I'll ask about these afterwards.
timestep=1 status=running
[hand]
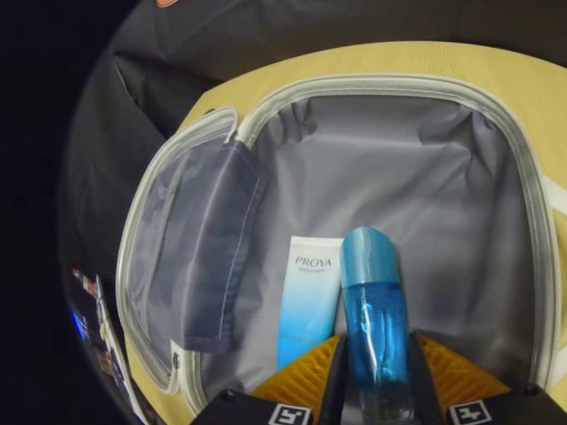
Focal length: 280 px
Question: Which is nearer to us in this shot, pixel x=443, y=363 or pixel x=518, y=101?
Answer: pixel x=443, y=363

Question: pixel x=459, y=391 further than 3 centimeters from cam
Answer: Yes

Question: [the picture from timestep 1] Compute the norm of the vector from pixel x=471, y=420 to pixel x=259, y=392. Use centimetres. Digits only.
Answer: 7.8

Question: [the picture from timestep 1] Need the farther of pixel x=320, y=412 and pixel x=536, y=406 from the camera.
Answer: pixel x=320, y=412

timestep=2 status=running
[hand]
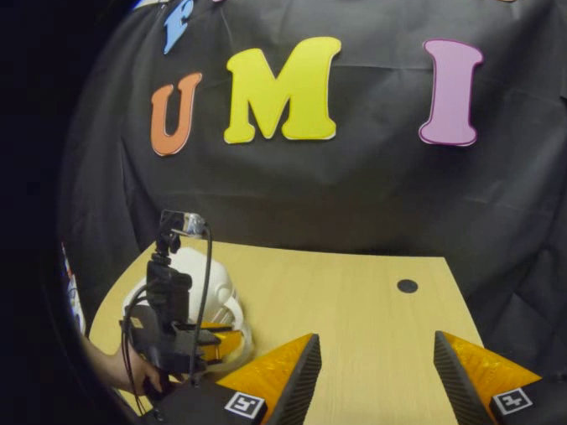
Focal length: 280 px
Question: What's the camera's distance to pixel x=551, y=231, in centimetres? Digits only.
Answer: 57.7

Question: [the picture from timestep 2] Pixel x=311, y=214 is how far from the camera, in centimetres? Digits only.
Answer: 79.9

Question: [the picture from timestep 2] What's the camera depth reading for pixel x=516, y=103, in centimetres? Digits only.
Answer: 50.4

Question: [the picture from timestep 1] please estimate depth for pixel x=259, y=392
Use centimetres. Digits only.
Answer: 8.7

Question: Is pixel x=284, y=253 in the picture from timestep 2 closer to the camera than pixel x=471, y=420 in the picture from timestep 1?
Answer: No

